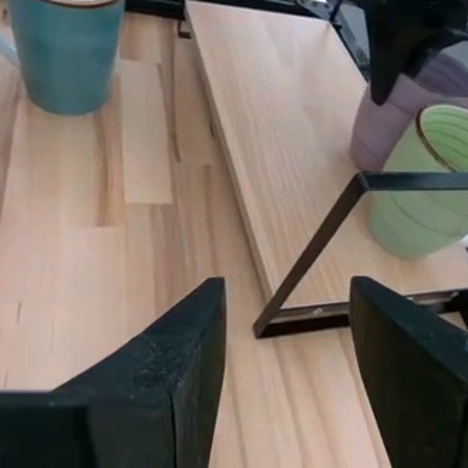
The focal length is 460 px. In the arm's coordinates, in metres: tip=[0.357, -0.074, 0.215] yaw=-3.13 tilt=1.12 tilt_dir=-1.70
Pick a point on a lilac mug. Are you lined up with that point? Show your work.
Lilac mug: at (444, 84)
Spot straight below the gripper: below the picture
Error right in the picture ≈ 0.180 m
Error up in the picture ≈ 0.284 m
Picture right, in the arm's axes = (cos(yaw), sin(yaw)) = (cos(-3.13), sin(-3.13)) = (-1.000, -0.012)
Picture up, in the arm's axes = (-sin(yaw), cos(yaw)) = (0.012, -1.000)
Move = error right × picture right + error up × picture up = 0.180 × (-1.000, -0.012) + 0.284 × (0.012, -1.000) = (-0.177, -0.286) m
Goal = tip + move = (0.357, -0.074) + (-0.177, -0.286) = (0.180, -0.360) m
Distance to move = √((-0.177)² + (-0.286)²) = 0.336 m
Lined up (within 0.02 m)? 0.336 ≥ 0.02, so no
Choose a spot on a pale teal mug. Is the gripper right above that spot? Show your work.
Pale teal mug: at (450, 142)
Spot straight below the gripper: below the picture
Error right in the picture ≈ 0.173 m
Error up in the picture ≈ 0.219 m
Picture right, in the arm's axes = (cos(yaw), sin(yaw)) = (cos(-3.13), sin(-3.13)) = (-1.000, -0.012)
Picture up, in the arm's axes = (-sin(yaw), cos(yaw)) = (0.012, -1.000)
Move = error right × picture right + error up × picture up = 0.173 × (-1.000, -0.012) + 0.219 × (0.012, -1.000) = (-0.170, -0.221) m
Goal = tip + move = (0.357, -0.074) + (-0.170, -0.221) = (0.187, -0.295) m
Distance to move = √((-0.170)² + (-0.221)²) = 0.279 m
Lined up (within 0.02 m)? 0.279 ≥ 0.02, so no
